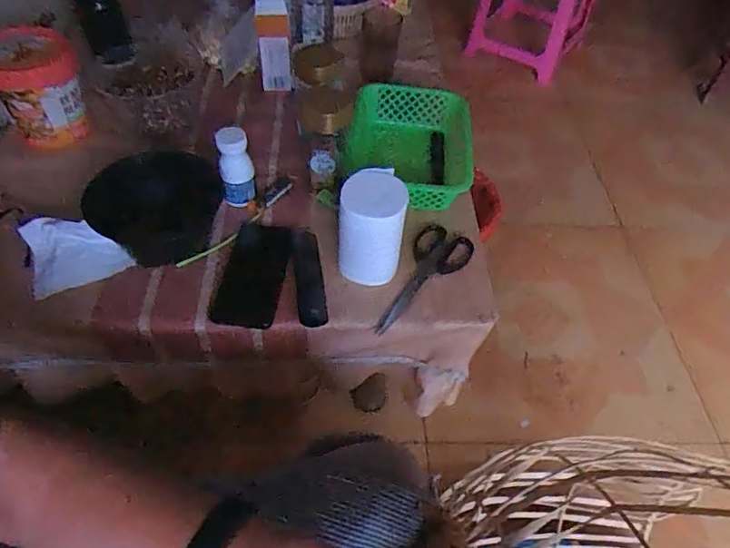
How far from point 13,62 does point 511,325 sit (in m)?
1.04

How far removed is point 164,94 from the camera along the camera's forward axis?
30.68 inches

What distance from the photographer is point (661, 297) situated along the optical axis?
1176mm

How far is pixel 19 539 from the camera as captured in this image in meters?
0.34

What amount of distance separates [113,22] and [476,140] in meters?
1.10

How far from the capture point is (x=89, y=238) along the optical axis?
658mm

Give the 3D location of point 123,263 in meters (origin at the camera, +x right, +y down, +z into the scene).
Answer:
(-0.314, -0.014, 0.663)

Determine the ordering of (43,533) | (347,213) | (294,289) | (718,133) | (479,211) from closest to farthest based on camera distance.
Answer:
(43,533)
(347,213)
(294,289)
(479,211)
(718,133)

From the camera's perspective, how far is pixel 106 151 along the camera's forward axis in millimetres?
821

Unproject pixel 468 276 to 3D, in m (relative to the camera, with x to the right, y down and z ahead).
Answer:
(0.142, 0.003, 0.704)

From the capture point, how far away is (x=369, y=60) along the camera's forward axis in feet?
3.17

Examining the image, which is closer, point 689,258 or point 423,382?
point 423,382

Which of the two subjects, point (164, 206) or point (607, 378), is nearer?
point (164, 206)

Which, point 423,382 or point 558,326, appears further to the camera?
point 558,326

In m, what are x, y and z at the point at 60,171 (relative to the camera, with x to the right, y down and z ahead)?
(-0.484, -0.164, 0.814)

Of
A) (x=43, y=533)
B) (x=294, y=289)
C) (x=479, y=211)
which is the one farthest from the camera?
(x=479, y=211)

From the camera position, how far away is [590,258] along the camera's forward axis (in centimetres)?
126.5

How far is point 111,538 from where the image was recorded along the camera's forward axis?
1.120ft

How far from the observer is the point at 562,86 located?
68.94 inches

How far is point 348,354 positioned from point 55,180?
0.55 meters

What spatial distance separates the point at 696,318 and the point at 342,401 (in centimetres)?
82.6

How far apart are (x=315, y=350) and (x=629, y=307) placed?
2.777 feet

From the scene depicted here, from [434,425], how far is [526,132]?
103.6cm
